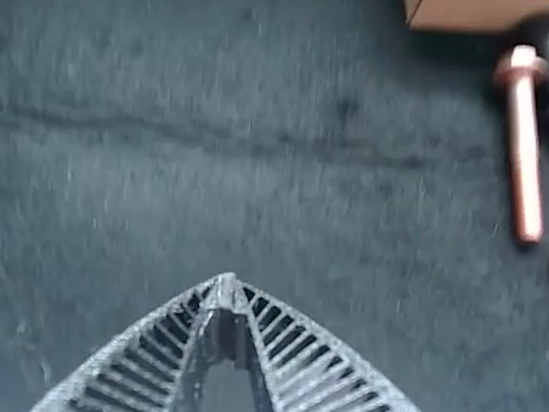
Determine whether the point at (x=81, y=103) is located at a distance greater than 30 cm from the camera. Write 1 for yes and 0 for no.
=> 0
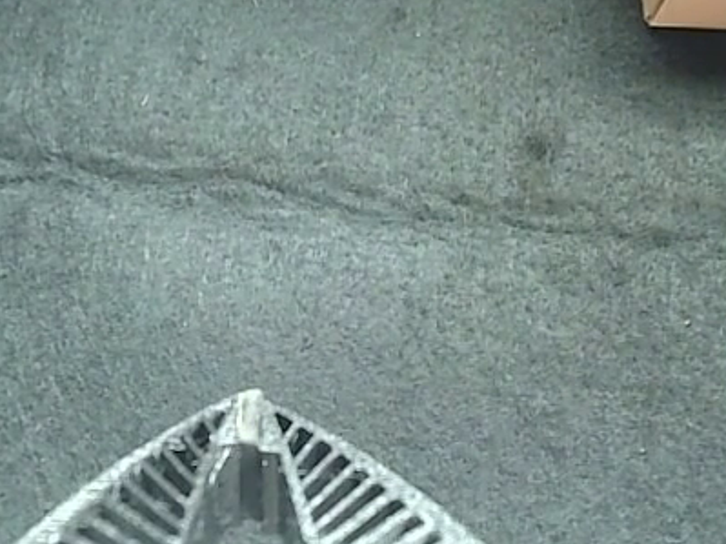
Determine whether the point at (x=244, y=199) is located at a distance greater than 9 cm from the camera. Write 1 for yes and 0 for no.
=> 1
